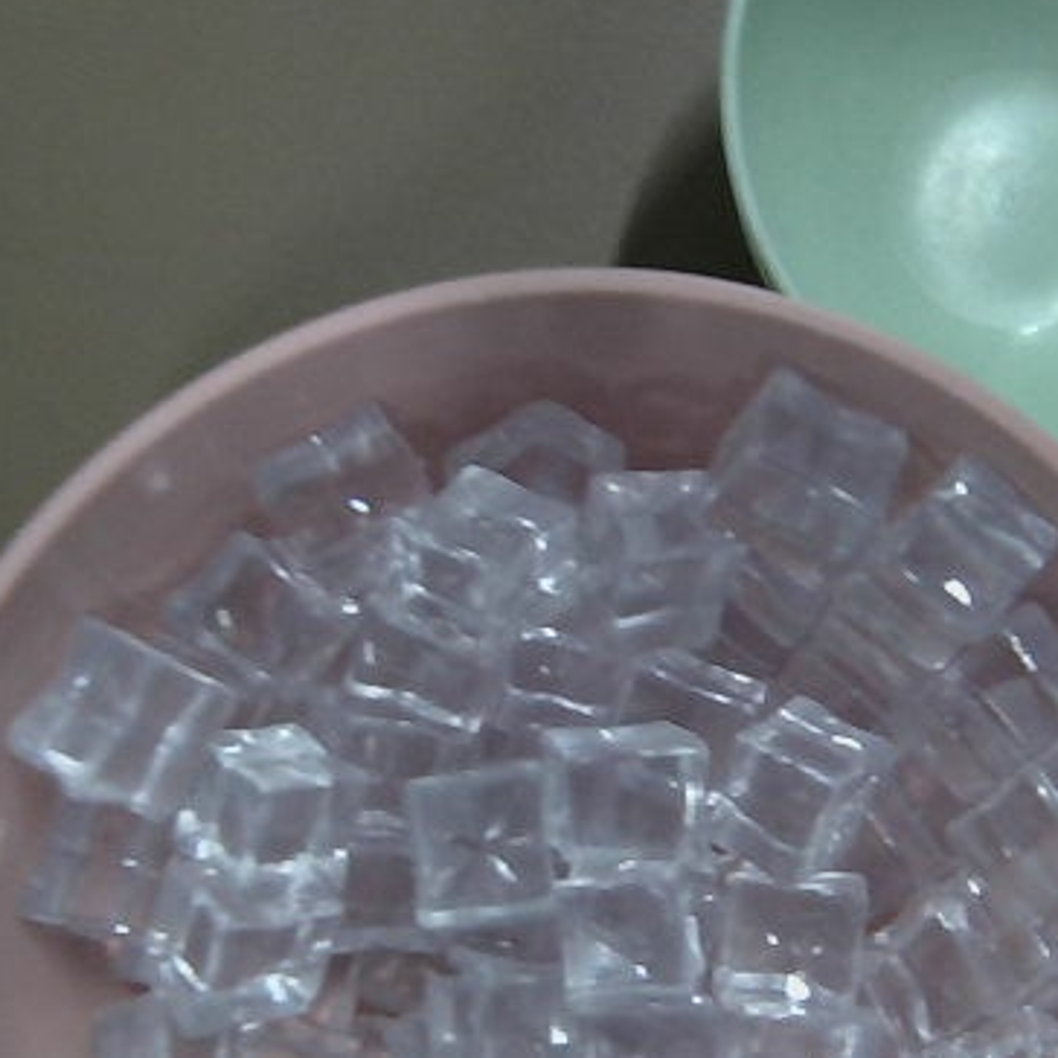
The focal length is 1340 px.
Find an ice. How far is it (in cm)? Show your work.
Location: (123, 725)
Opposite edges: (50, 685), (197, 769)
Apparent span = √((197 − 50)² + (769 − 685)²) = 169 px
Real span ≈ 2.6 cm
Distance from the camera = focal length × real span / apparent span = 1340 × 2.6 / 169 = 20.6 cm
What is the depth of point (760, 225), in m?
0.225
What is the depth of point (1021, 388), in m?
0.270
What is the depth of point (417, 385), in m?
0.210
